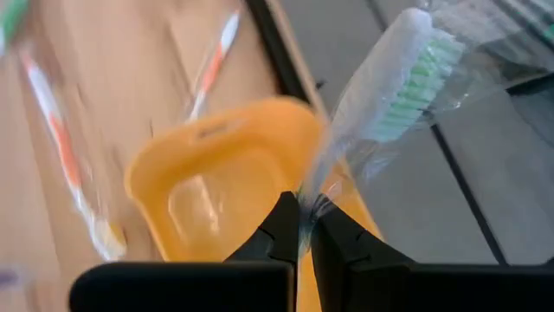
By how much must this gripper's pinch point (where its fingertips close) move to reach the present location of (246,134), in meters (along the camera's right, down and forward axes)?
(-0.037, -0.038, 0.136)

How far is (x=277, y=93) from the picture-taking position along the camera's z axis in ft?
1.027

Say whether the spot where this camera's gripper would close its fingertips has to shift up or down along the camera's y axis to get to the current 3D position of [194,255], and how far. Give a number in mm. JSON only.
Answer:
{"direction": "down", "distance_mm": 63}

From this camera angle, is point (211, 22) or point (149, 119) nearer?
point (149, 119)

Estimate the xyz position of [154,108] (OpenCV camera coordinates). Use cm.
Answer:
(-11.4, -4.5, 26.0)

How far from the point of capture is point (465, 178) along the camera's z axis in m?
1.519

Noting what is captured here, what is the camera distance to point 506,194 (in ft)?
5.239

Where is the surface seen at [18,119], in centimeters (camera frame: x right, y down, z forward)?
(-20.4, -3.0, 21.9)

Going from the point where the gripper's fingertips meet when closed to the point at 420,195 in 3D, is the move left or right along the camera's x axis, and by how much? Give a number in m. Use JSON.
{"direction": "right", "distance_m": 0.706}

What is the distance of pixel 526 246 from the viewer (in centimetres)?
152.2

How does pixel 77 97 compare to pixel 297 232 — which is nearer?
pixel 297 232

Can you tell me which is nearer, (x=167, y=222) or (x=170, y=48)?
(x=167, y=222)

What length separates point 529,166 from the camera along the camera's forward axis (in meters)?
1.752

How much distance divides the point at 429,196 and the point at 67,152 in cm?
153.9

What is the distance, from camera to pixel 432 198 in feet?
4.674

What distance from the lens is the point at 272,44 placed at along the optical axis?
0.311 m

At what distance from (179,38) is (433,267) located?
0.315 meters

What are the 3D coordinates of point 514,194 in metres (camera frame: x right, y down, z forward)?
(1.382, 0.218, 1.621)

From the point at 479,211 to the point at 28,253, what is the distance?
1.826 metres

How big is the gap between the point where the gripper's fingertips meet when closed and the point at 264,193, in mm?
162

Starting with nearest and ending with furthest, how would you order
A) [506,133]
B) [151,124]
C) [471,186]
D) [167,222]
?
[167,222] < [151,124] < [471,186] < [506,133]

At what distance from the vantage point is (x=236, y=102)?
11.51 inches

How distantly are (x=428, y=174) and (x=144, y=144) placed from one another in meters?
1.515

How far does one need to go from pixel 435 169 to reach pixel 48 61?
64.28 inches

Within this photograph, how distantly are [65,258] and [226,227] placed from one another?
119mm

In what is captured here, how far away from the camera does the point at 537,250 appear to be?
154.3cm

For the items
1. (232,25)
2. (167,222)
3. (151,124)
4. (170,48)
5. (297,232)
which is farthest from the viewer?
(232,25)
